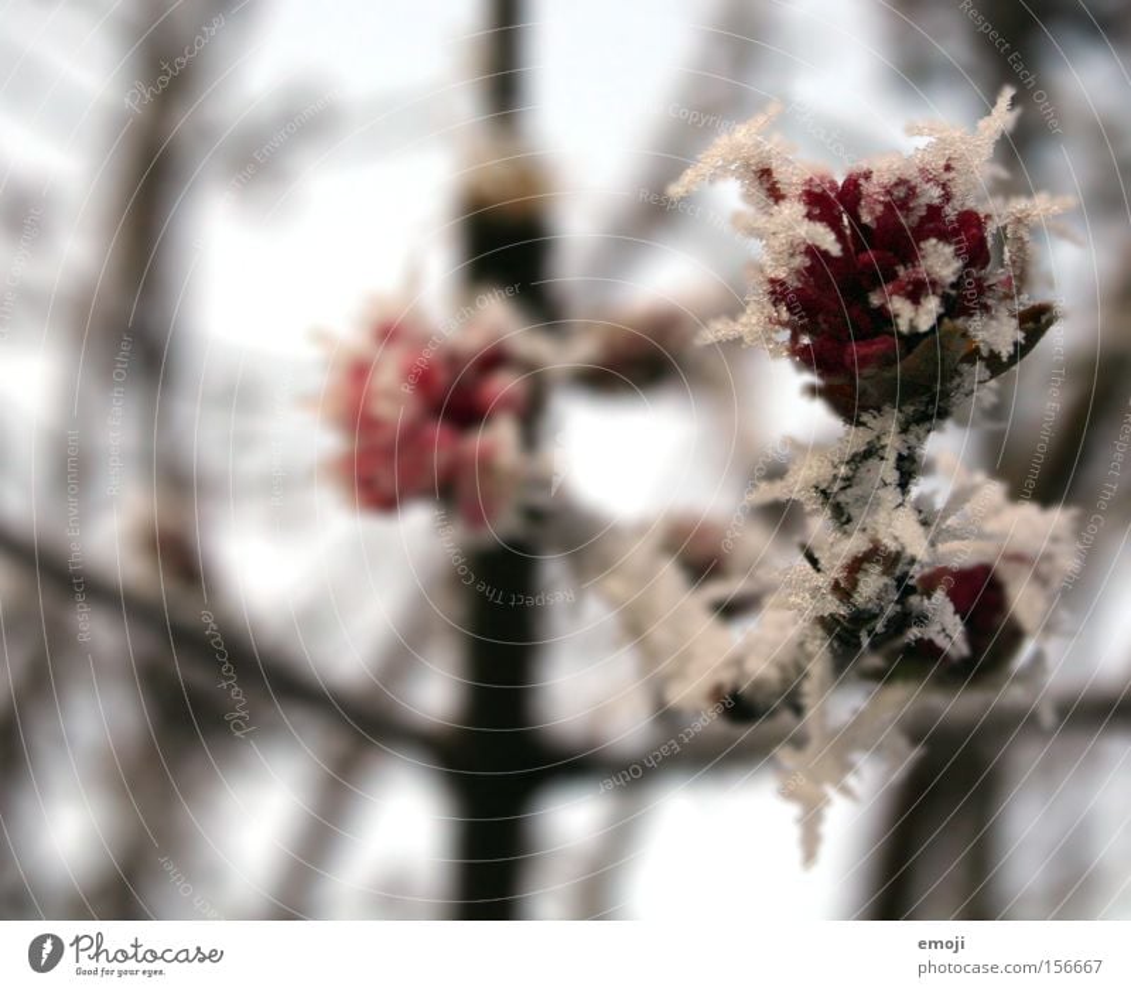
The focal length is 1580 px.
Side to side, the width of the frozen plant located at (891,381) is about 1.3 inches.
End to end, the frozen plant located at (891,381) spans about 2.4 inches.
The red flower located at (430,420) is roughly 0.7 inches across.
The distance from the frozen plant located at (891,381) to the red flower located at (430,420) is 1.5 inches.
